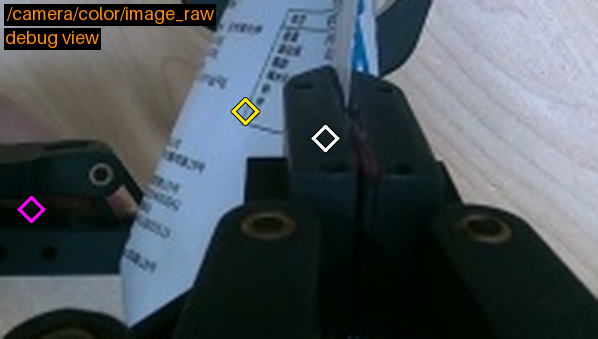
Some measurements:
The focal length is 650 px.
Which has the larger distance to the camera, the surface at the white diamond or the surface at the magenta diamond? The surface at the magenta diamond.
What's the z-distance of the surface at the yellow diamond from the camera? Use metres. 0.142 m.
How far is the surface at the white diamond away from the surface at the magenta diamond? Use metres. 0.085 m.
